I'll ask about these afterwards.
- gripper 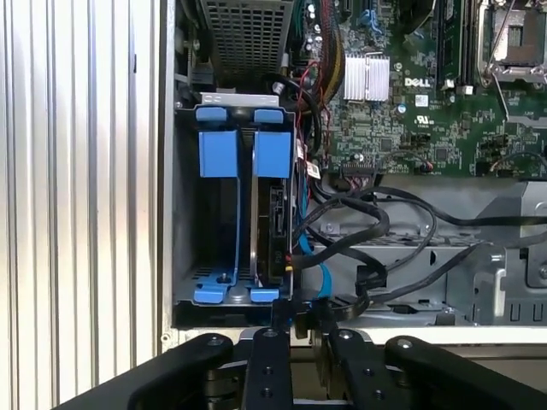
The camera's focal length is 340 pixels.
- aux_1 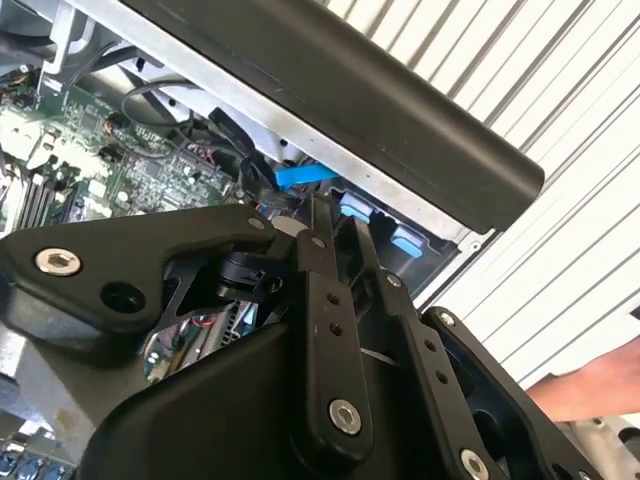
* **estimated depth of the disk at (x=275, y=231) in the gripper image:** 8 in
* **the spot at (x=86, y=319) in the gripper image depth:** 13 in
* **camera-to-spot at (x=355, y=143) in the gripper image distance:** 13 in
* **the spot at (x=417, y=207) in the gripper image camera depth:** 14 in
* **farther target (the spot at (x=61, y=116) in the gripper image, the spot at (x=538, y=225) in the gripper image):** the spot at (x=61, y=116) in the gripper image
